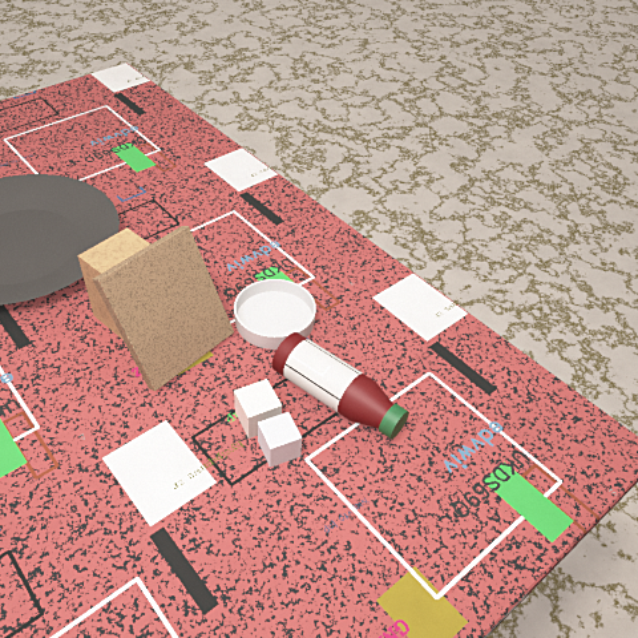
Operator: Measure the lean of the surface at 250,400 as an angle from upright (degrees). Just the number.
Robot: 90
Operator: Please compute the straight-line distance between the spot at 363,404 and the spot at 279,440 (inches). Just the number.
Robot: 3
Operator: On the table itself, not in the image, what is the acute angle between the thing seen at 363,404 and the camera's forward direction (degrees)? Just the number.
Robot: 56
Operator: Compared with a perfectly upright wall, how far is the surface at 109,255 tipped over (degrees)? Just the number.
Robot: 90
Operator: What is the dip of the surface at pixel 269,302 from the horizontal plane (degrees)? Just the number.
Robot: 0
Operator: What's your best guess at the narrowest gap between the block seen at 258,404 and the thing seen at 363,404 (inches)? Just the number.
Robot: 1
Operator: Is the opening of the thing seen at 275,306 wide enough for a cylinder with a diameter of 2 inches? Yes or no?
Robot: yes
